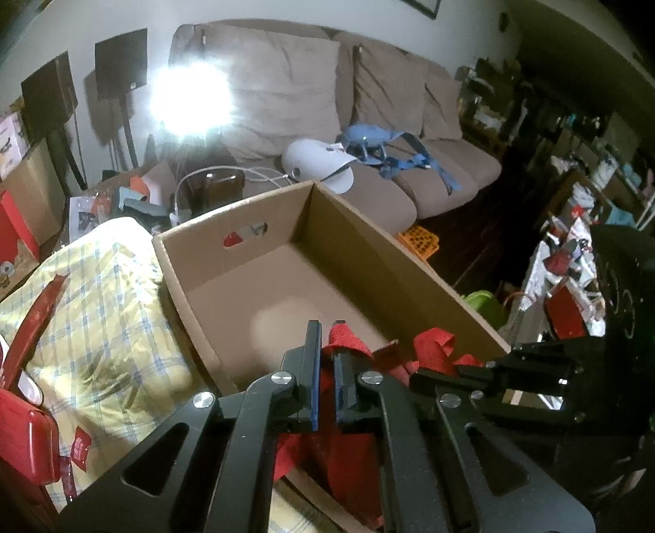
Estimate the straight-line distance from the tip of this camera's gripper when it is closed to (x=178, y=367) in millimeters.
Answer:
166

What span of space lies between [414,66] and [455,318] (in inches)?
58.77

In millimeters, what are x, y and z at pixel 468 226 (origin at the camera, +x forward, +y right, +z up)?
(1529, 977, 260)

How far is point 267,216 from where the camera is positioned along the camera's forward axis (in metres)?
0.351

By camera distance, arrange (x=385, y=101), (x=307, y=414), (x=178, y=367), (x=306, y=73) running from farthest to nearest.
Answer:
1. (x=385, y=101)
2. (x=306, y=73)
3. (x=178, y=367)
4. (x=307, y=414)

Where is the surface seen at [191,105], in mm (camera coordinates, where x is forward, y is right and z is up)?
(408, -291, 341)

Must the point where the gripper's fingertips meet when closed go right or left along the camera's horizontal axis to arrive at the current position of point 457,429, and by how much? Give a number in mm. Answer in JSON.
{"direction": "right", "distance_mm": 37}

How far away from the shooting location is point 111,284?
21.9 centimetres

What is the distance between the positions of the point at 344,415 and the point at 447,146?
5.619 ft

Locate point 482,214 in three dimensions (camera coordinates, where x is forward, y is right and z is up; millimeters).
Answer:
(1688, 1227, 387)

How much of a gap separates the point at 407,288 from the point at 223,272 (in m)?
0.263

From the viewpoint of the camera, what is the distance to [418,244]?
1112 mm

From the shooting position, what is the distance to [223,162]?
0.451 meters

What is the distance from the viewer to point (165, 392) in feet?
0.557

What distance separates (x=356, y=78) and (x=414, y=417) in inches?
50.88

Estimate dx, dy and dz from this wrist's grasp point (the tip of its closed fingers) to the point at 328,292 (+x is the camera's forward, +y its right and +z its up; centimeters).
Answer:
(24.1, 0.4, -0.8)

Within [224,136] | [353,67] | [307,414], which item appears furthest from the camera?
[353,67]

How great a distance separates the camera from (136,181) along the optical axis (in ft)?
1.864

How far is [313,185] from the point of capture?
36.4 cm

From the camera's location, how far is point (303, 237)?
1.416ft

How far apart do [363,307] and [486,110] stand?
263.9 centimetres

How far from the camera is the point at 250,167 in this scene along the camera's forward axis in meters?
0.738

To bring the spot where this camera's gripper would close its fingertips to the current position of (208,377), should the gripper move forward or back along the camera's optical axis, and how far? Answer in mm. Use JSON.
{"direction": "forward", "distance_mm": 82}

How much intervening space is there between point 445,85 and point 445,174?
0.975 meters

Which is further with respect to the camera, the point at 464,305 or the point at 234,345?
the point at 234,345

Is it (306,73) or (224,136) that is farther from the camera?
(306,73)

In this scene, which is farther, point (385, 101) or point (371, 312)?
point (385, 101)
